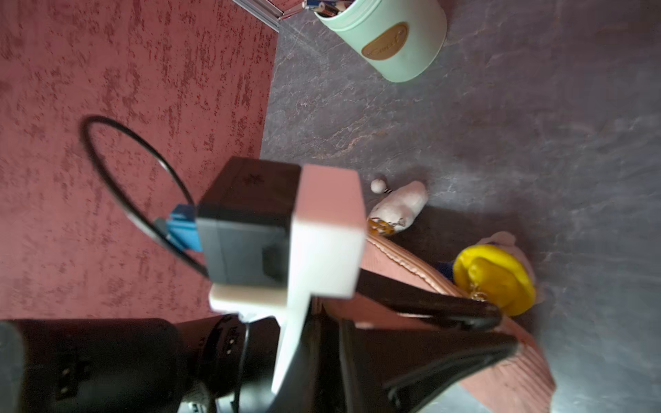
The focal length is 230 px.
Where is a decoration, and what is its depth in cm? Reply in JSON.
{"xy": [401, 205], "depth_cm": 31.6}
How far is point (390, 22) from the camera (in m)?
0.253
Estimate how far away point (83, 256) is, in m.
0.469
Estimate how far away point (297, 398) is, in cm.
5.9
